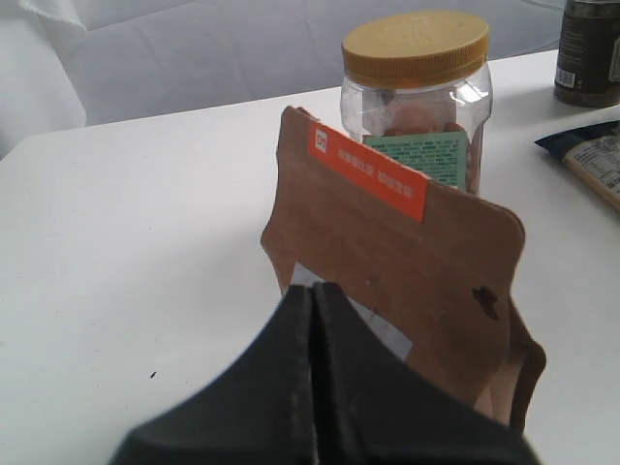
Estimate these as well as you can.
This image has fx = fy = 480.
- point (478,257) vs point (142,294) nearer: point (478,257)
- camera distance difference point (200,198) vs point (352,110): 20.6 centimeters
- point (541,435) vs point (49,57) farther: point (49,57)
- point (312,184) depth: 22.6 centimeters
